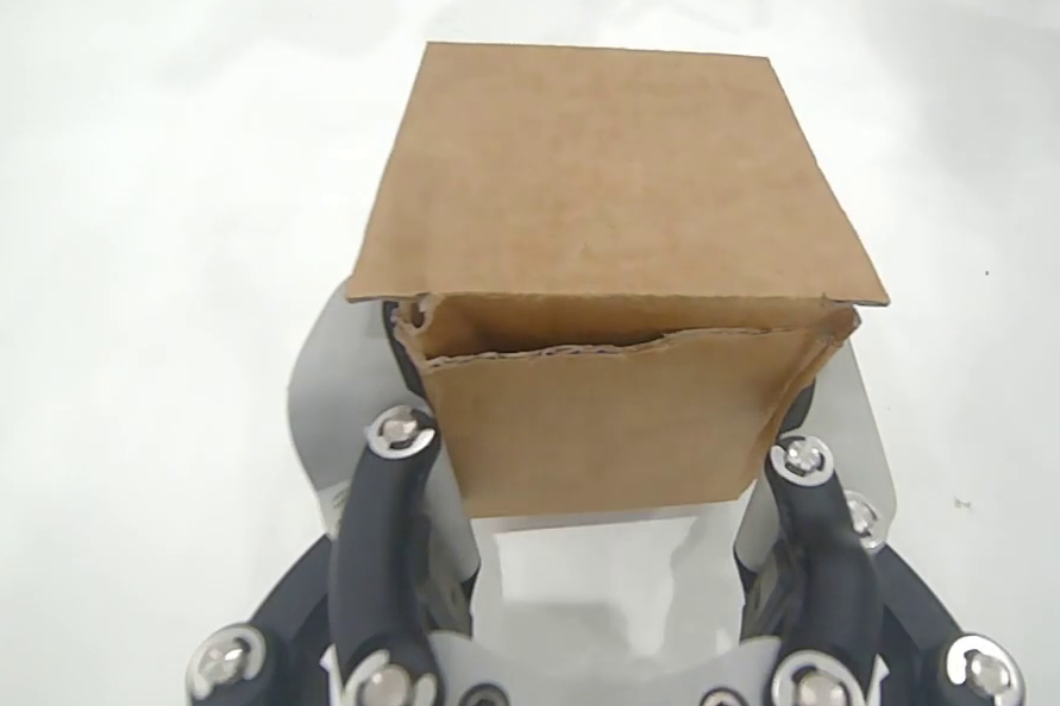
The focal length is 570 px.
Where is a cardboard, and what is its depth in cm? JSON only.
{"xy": [620, 251], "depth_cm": 9.7}
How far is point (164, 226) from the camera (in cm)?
19.7
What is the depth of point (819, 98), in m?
0.256
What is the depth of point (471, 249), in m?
0.095
